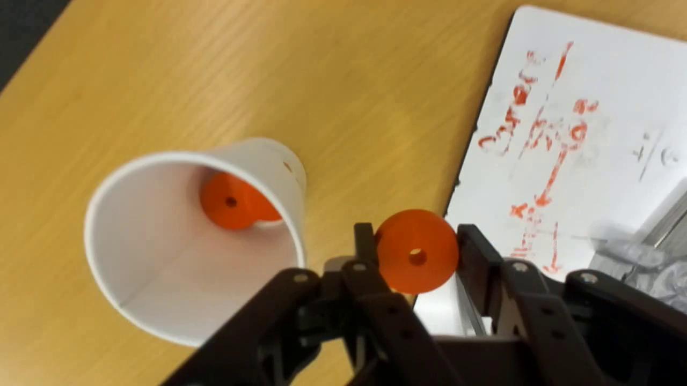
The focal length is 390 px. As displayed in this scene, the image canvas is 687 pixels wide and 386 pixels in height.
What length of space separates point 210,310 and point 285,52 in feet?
0.490

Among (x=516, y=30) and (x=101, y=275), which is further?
(x=516, y=30)

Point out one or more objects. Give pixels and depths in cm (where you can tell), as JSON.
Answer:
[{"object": "white cup", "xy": [151, 252], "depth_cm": 18.9}, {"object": "orange ring", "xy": [418, 228]}]

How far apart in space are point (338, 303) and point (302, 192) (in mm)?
119

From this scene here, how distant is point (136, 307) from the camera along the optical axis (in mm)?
171

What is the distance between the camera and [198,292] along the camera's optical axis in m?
0.195

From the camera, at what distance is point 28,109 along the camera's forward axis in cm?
25.2

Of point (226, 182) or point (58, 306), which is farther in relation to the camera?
point (58, 306)

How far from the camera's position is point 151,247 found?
0.620ft

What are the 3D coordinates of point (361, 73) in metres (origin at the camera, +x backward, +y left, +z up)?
(-0.234, -0.010, 0.072)

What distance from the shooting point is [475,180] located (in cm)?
24.5

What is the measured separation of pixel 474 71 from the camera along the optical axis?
0.230 m

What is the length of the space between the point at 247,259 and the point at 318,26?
14.2 centimetres

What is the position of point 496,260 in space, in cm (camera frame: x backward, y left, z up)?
(-13.3, -5.1, -2.2)

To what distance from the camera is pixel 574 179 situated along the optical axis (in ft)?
0.794

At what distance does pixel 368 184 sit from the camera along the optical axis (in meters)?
0.257

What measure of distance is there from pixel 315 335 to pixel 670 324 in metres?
0.092

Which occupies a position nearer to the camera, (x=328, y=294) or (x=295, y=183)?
(x=328, y=294)
